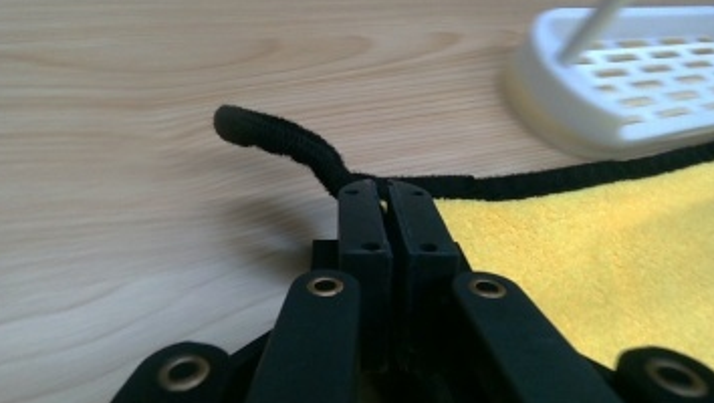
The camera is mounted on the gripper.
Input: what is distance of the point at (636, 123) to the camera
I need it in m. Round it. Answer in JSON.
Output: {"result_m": 0.18}
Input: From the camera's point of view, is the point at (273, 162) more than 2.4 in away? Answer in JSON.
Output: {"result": true}
